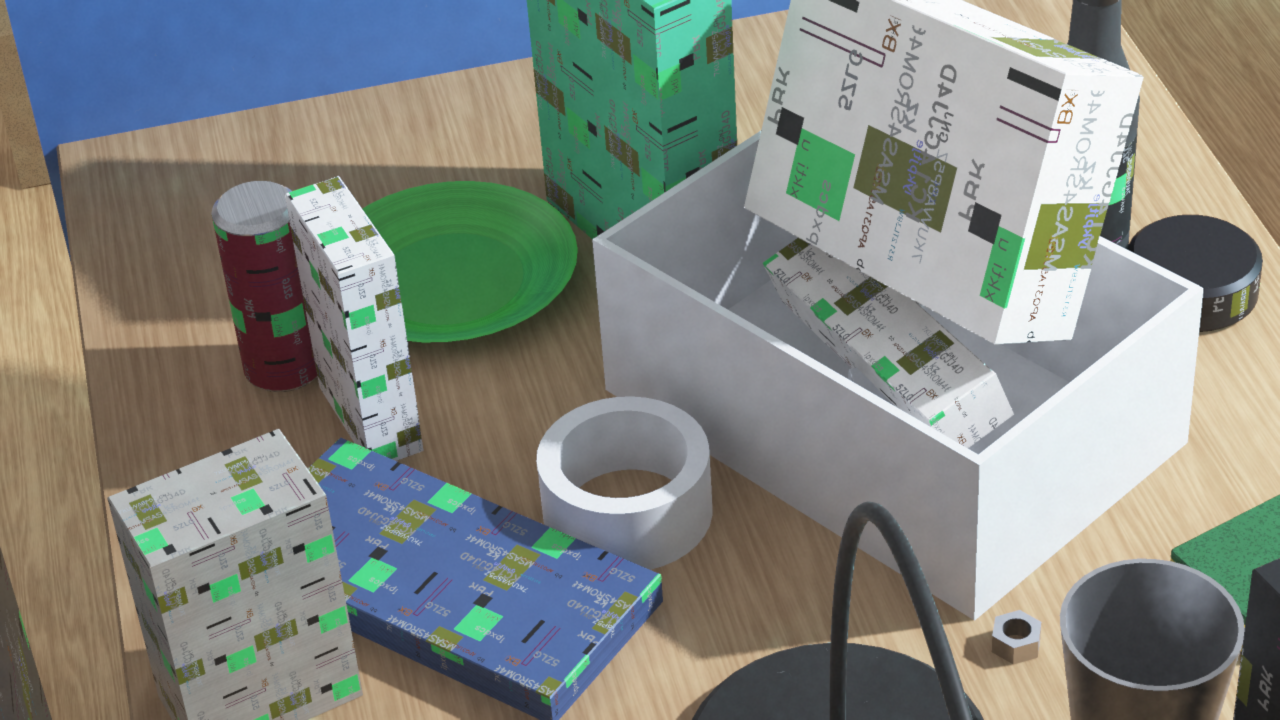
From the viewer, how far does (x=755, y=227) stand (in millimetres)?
1701

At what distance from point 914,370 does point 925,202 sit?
0.10 m

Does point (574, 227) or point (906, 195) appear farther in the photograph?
point (574, 227)

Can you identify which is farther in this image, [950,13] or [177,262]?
[177,262]

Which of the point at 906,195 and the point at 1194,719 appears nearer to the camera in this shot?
the point at 1194,719

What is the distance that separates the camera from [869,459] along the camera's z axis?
4.911 ft

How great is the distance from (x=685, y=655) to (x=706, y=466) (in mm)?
116

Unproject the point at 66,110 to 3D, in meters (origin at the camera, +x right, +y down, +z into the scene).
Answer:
(-0.410, -0.178, 1.895)

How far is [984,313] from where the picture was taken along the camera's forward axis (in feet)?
4.86

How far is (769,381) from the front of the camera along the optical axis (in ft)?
5.02

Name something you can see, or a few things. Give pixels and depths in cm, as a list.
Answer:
- can (1206, 263): 167.7 cm

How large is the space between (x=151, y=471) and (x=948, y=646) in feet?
2.31

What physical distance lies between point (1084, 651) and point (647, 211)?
1.319ft

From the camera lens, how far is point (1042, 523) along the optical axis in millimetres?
1509

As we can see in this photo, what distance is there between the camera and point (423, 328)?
1714 millimetres

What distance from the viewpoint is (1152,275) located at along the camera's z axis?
154.3 cm

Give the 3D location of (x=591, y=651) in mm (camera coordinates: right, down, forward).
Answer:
(-27, 162, 1469)

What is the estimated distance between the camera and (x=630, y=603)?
1.49m
